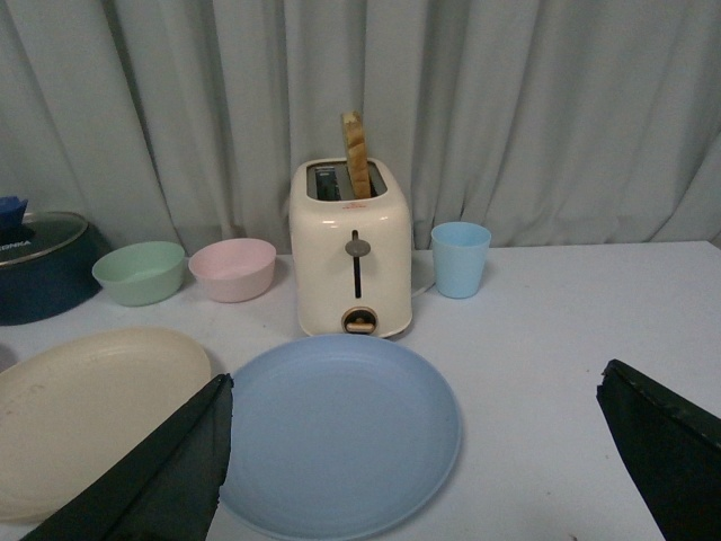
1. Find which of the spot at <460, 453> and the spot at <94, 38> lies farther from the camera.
the spot at <94, 38>
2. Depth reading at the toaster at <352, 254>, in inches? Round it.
around 17 inches
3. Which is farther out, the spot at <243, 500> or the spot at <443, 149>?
the spot at <443, 149>
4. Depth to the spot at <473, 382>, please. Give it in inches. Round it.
around 18 inches
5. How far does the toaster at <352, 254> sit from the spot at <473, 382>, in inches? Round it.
around 7 inches
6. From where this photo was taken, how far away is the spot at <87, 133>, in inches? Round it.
around 23 inches
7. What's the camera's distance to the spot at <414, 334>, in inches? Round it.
around 21 inches
